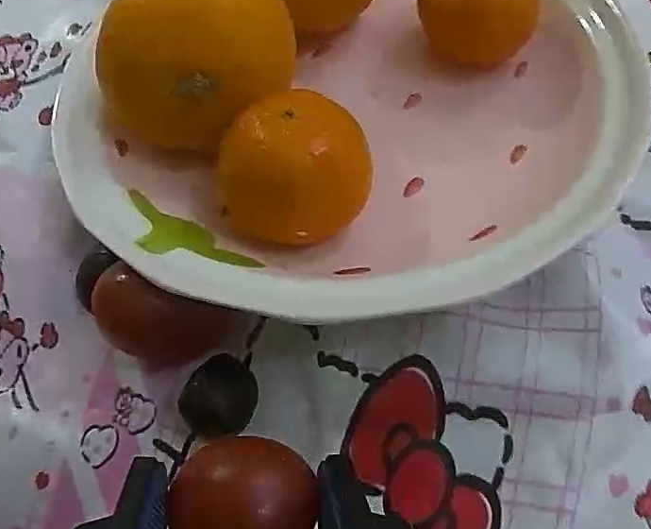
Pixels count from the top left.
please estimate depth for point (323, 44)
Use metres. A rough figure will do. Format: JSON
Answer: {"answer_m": 0.21}
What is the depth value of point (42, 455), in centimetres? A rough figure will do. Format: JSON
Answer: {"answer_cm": 15}
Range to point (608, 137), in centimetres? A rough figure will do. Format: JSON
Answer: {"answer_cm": 15}
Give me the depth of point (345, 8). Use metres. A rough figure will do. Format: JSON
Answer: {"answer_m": 0.19}
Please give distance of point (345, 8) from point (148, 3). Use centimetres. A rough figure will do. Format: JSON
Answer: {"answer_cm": 7}
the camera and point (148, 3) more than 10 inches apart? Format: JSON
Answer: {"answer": false}
